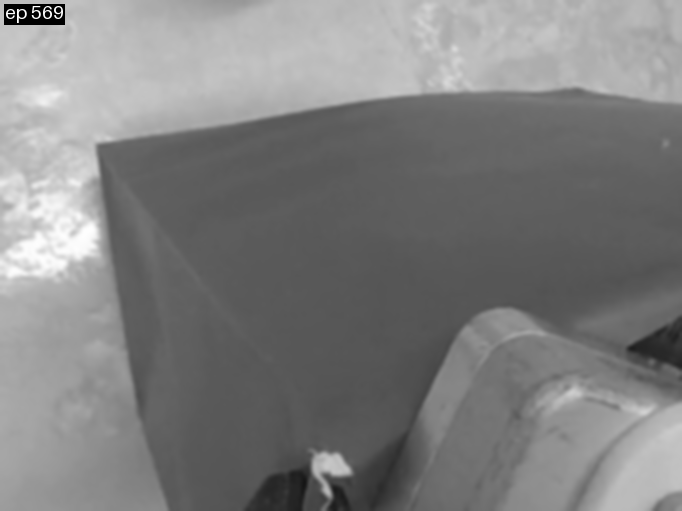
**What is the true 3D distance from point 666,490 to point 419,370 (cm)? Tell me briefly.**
Roughly 4.9 cm in a straight line.

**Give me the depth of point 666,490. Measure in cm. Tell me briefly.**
10.3 cm from the camera.

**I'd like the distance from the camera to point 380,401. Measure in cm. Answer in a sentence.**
It's about 13.7 cm away.

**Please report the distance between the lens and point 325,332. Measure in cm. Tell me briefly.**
16.3 cm or so.

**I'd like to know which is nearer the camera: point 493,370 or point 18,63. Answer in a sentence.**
The closer one is point 493,370.

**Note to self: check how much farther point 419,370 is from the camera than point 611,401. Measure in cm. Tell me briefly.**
Close to 4.0 cm.

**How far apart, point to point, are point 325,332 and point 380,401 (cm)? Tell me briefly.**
Roughly 2.8 cm in a straight line.

